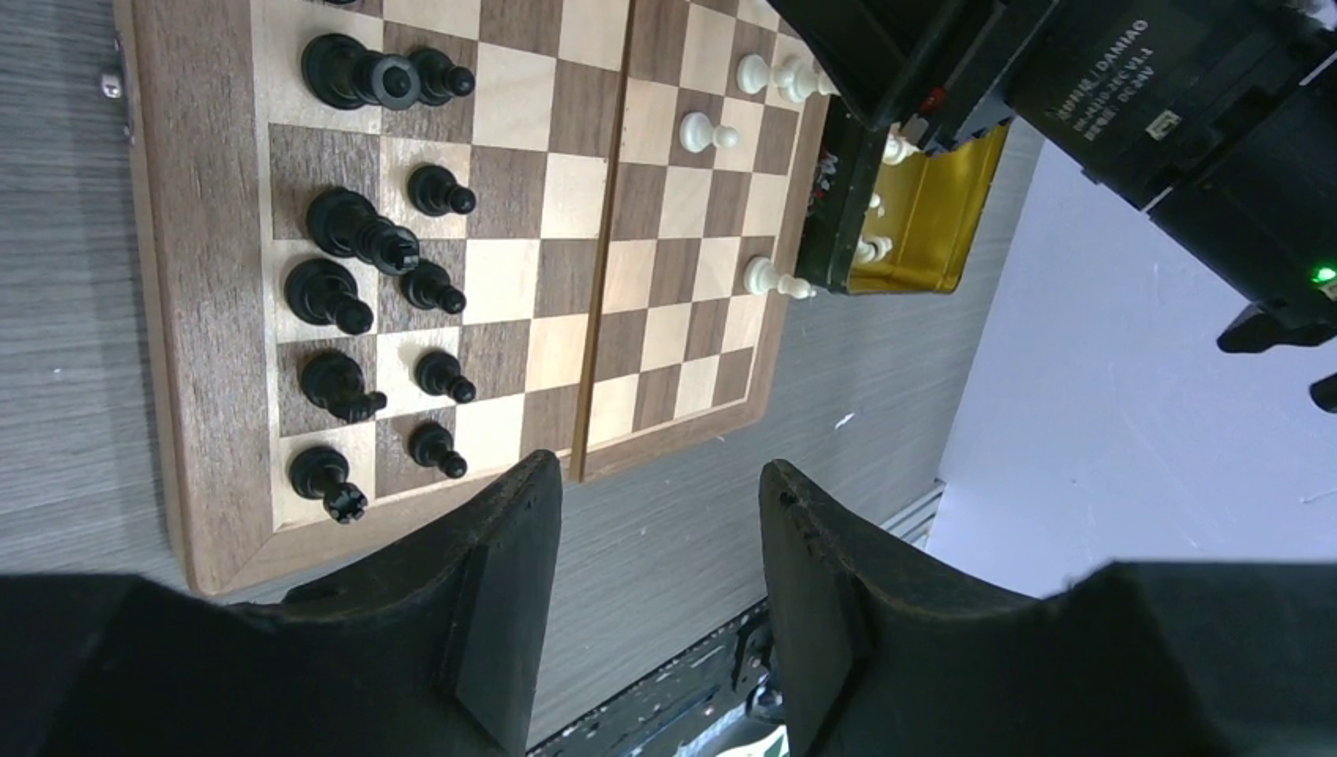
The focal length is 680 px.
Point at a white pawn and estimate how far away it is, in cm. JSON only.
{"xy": [699, 133], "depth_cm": 28.3}
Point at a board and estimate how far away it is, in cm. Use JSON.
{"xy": [243, 145], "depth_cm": 17.4}
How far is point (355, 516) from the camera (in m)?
0.206
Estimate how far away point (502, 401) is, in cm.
26.4
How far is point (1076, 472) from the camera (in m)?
0.728
